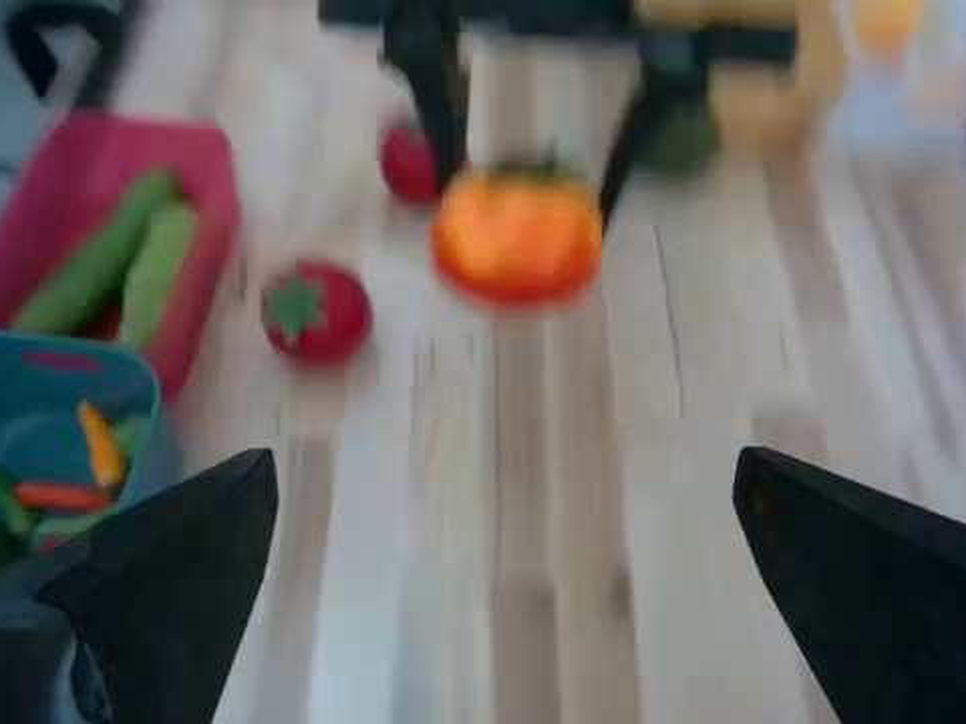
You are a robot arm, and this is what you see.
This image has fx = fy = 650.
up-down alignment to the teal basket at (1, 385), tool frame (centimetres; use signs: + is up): -8.0
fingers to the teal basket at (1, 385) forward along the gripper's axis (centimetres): 24.9
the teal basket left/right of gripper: left
